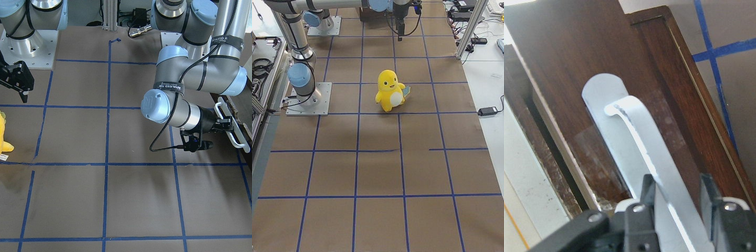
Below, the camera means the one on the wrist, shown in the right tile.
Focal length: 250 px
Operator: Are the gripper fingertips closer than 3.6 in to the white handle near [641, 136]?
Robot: Yes
